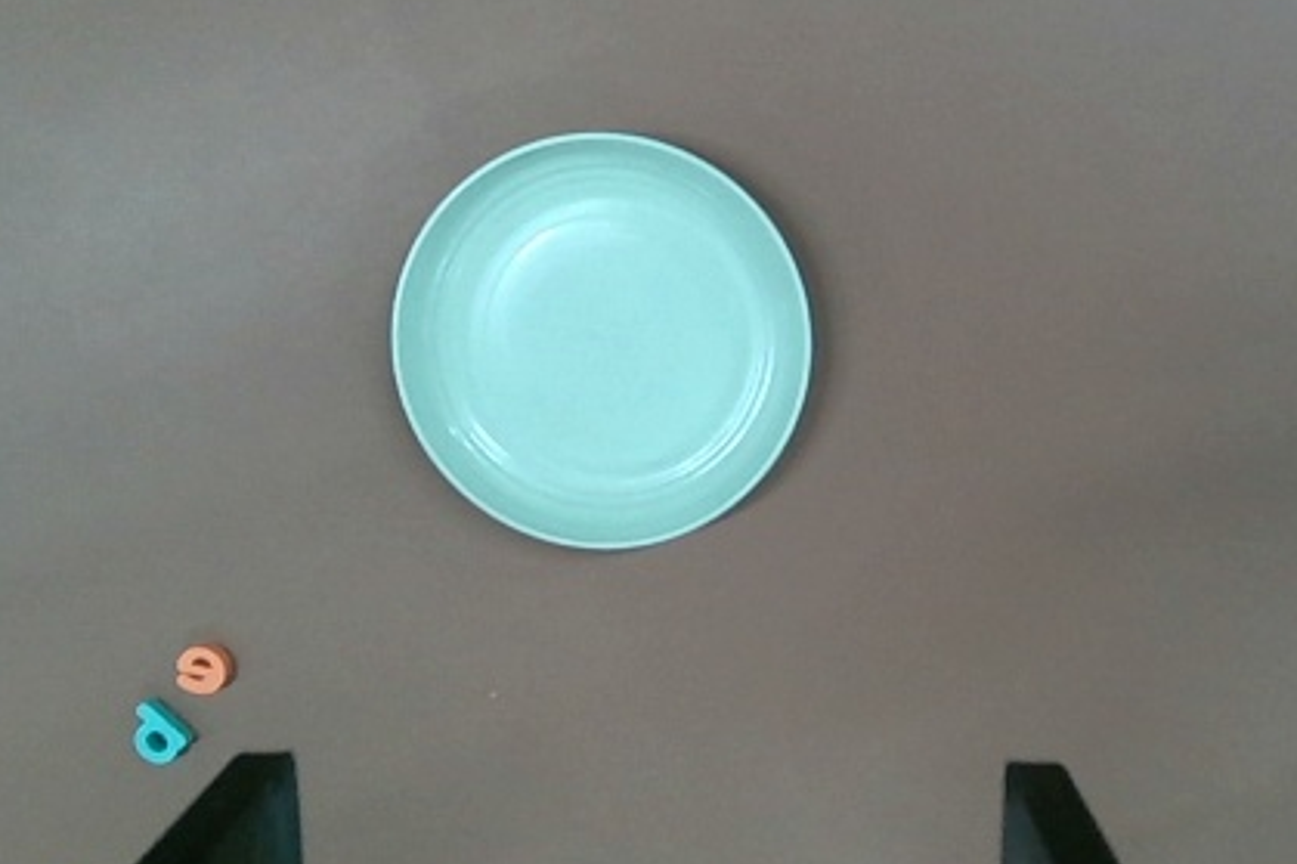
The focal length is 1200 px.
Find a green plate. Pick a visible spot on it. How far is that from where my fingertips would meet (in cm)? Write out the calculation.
Where the fingertips would meet: pixel (662, 788), depth ≈ 16.4 cm
Green plate: pixel (602, 339), depth ≈ 58.8 cm
Forward = object depth - fingertip depth = 58.8 - 16.4 = 42.4 cm
Right of the fingertips ≈ -5.7 cm
Down from the fingertips ≈ -6.6 cm
Straight-line distance = sqrt(forward^2 + right^2 + down^2) = sqrt(42.4^2 + (-5.7)^2 + (-6.6)^2) = 43.3 cm
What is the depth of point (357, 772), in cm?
63.0
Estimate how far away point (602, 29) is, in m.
0.572
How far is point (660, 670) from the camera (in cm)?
61.7
